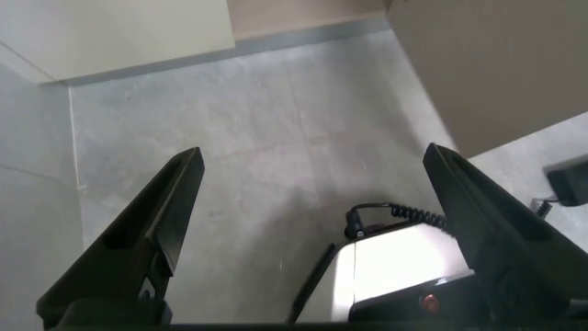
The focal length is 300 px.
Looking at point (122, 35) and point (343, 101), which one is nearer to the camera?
point (122, 35)

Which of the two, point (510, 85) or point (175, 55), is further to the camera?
point (175, 55)

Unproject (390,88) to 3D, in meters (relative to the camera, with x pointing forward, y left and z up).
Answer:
(0.816, -0.268, 0.223)

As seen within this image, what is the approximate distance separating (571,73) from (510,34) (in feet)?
0.346

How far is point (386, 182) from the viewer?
0.755 meters

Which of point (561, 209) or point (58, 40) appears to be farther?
point (561, 209)

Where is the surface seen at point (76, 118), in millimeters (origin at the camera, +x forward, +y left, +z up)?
(736, 536, 129)

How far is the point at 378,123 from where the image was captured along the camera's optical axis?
0.792 meters

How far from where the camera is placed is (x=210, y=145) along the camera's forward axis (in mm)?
750

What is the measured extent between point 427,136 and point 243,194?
0.503m

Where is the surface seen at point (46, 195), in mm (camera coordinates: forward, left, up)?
(602, 501, -52)

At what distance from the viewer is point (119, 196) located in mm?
707

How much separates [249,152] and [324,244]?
0.954 ft

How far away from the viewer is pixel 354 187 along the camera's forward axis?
74.7cm

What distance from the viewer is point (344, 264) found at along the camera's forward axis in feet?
1.535

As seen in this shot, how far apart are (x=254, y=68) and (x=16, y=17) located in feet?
1.559

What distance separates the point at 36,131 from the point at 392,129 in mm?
814

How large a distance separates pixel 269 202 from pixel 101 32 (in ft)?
1.589

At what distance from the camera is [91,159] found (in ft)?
2.360

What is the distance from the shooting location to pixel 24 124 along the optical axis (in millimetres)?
581

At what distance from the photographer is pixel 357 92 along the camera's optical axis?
2.656ft
